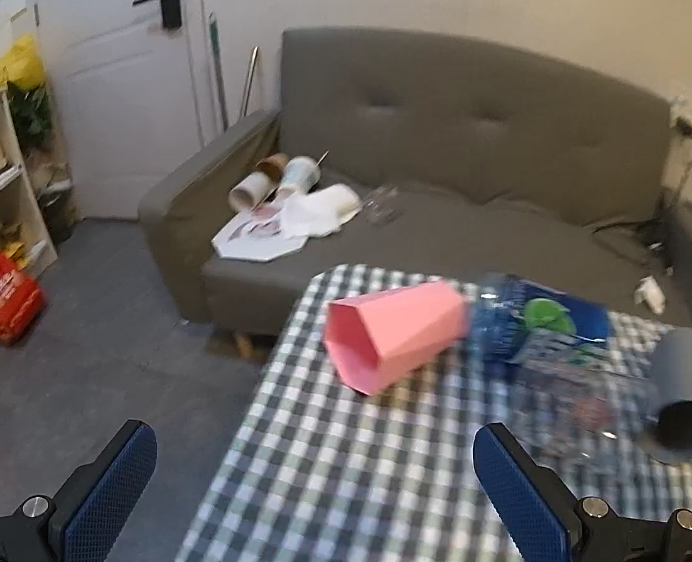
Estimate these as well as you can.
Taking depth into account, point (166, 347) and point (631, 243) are 1345 millimetres apart.
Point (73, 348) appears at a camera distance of 947 millimetres.
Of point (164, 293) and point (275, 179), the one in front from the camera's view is point (275, 179).
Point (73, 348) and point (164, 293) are 354 millimetres apart.
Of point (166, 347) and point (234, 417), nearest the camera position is point (234, 417).
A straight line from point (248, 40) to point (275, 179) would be 508 millimetres long.
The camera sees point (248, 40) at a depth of 1015 millimetres.
